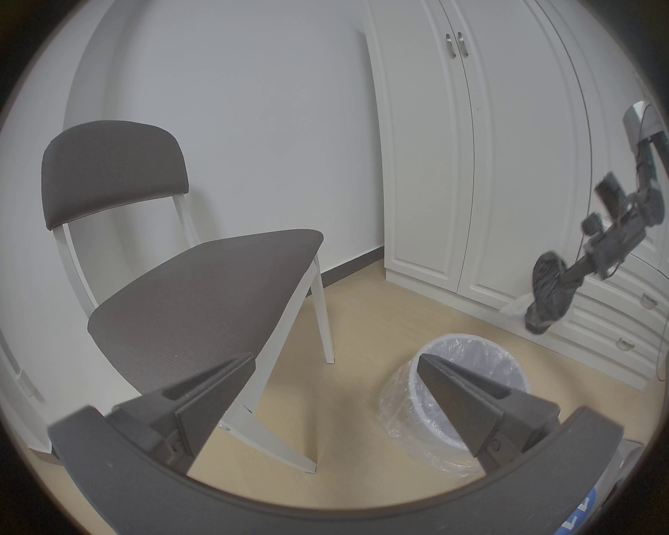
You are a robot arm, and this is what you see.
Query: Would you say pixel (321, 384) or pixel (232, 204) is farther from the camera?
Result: Pixel (232, 204)
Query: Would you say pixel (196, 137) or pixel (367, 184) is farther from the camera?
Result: Pixel (367, 184)
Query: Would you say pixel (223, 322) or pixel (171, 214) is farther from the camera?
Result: Pixel (171, 214)
